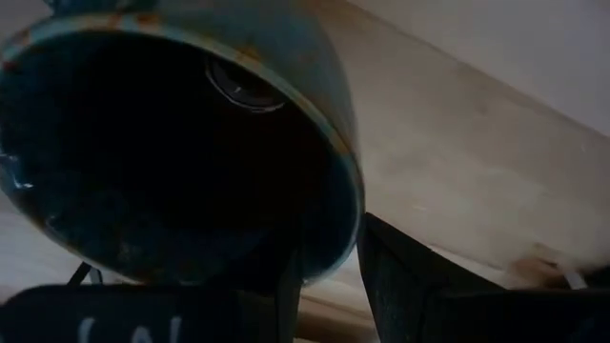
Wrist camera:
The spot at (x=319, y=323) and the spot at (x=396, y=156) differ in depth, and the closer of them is the spot at (x=396, y=156).
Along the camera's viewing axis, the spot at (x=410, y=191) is 228 mm out.
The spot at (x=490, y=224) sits 246 mm from the camera.
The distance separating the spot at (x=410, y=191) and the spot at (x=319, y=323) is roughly 236 mm.
